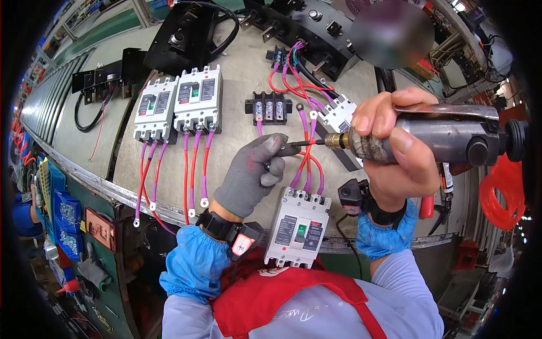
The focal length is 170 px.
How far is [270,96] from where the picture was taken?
1.250 feet

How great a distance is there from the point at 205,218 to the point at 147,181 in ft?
0.745

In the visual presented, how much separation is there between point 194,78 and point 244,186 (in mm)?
262

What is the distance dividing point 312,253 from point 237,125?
0.307m

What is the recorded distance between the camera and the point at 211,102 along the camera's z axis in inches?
12.09

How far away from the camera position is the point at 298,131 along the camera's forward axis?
1.253ft

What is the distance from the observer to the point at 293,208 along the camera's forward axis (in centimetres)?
29.6

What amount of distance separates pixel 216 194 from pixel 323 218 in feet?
0.621

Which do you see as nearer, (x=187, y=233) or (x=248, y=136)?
(x=187, y=233)

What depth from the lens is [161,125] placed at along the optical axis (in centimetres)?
29.6

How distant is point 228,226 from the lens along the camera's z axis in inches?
9.66

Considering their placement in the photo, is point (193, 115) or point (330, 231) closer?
point (193, 115)

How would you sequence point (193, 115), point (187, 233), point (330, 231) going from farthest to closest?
point (330, 231)
point (193, 115)
point (187, 233)

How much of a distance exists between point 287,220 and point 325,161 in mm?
168

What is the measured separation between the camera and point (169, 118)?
12.05 inches

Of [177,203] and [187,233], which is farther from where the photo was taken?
[177,203]

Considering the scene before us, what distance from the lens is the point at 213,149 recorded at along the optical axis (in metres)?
0.364

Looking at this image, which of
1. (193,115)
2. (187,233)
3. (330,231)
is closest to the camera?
(187,233)

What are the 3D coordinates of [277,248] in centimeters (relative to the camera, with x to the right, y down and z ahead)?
(0.8, 14.4, 28.1)

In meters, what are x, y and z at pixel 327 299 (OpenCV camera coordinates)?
(0.077, 0.186, 0.180)

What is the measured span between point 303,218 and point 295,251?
6.4 centimetres

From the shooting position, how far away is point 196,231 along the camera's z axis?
237mm

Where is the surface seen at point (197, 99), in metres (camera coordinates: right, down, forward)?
(-0.149, -0.132, 0.303)
